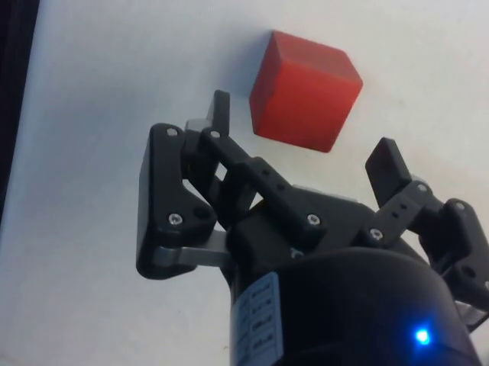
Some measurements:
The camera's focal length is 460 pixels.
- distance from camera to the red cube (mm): 256
